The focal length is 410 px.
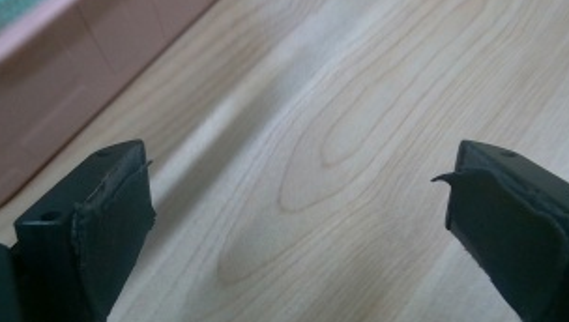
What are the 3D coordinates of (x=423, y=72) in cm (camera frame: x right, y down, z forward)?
(5.3, -3.4, 15.6)

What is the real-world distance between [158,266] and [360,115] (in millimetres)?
86

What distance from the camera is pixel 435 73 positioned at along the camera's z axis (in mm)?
156

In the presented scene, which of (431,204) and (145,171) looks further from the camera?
(431,204)

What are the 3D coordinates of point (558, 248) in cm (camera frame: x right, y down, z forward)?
(4.6, 1.5, 6.9)

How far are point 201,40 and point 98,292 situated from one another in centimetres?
11.3

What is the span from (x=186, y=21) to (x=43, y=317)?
0.119 meters

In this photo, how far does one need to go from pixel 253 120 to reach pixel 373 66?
0.051 metres

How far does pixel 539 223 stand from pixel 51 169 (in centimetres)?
14.2

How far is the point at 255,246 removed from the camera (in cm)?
12.7

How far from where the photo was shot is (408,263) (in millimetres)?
126

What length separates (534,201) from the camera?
0.075 m

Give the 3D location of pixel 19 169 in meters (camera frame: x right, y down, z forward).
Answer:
(-0.085, 0.003, 0.126)

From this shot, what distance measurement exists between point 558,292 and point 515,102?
9.9 cm

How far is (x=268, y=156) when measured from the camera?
14.0 cm

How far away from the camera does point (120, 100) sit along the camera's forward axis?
14.9 cm

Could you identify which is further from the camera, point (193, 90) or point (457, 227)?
point (193, 90)

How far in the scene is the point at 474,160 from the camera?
93 millimetres

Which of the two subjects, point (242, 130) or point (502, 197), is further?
point (242, 130)

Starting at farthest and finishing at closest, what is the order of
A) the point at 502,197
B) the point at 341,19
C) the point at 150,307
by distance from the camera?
the point at 341,19 > the point at 150,307 > the point at 502,197

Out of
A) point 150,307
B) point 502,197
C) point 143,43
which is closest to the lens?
point 502,197

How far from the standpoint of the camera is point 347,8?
16.9 centimetres

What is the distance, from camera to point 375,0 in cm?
17.0
